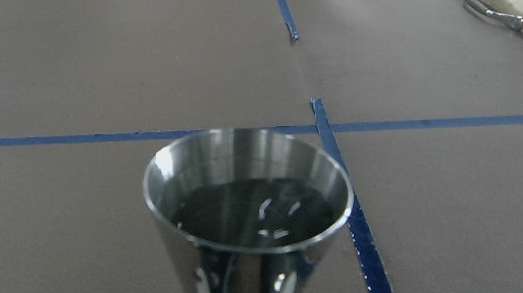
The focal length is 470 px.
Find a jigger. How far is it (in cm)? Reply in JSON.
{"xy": [249, 203], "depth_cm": 18.5}
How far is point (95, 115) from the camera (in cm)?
38.0
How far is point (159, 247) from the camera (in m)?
0.25
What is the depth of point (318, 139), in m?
0.33
